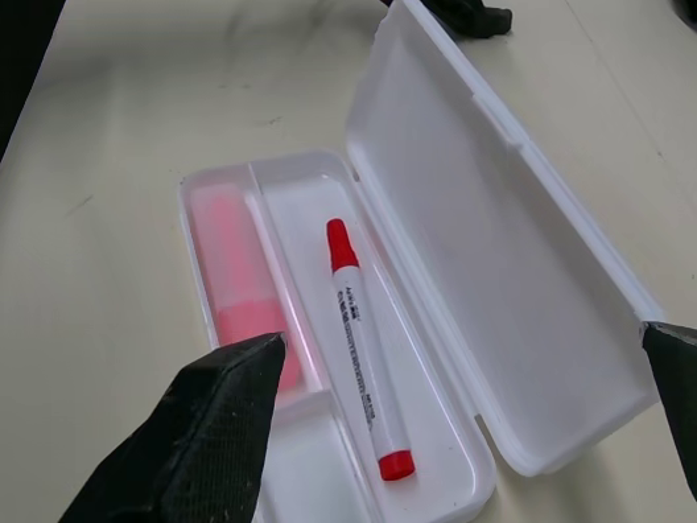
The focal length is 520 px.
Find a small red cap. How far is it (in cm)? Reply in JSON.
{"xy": [398, 465], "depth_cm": 19.8}
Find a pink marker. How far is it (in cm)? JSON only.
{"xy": [388, 435], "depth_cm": 20.5}
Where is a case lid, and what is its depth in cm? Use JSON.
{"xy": [532, 309], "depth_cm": 18.3}
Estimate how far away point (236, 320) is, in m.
0.22
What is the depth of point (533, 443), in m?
0.19
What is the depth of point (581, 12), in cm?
43.0
